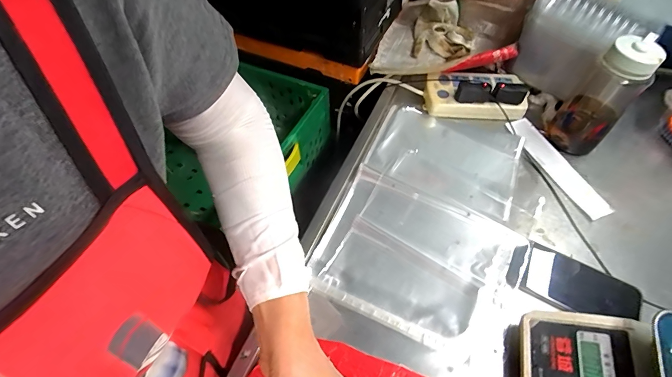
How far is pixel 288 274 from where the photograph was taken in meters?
0.294

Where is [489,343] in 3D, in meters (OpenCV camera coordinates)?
(0.193, 0.193, 0.431)

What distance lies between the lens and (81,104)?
17.2 centimetres

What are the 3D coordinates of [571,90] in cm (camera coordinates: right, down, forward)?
(43.1, -17.9, 61.5)

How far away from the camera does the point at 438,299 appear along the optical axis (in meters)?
0.458

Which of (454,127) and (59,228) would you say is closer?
(59,228)

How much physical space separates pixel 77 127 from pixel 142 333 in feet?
0.385

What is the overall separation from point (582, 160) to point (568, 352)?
0.371 meters

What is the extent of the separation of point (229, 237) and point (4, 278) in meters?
0.170

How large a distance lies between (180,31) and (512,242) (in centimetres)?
47.8

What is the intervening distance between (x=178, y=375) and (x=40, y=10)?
30.7 centimetres

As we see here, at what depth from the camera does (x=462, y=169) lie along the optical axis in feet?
1.888

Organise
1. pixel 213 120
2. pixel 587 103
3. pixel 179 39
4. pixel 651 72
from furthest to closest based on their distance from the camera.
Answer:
pixel 587 103, pixel 651 72, pixel 213 120, pixel 179 39

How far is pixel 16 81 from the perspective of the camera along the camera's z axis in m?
0.151

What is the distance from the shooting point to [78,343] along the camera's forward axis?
0.181 metres

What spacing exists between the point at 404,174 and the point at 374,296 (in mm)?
212

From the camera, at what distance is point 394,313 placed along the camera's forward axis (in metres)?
0.454

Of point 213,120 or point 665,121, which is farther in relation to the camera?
point 665,121

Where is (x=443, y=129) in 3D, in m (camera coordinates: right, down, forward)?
(0.199, -0.109, 0.634)

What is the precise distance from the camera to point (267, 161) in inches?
13.27

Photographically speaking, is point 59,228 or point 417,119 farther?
point 417,119

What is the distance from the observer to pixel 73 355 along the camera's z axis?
0.179 m

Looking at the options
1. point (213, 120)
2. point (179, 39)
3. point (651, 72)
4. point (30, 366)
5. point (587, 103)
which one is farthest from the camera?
point (587, 103)
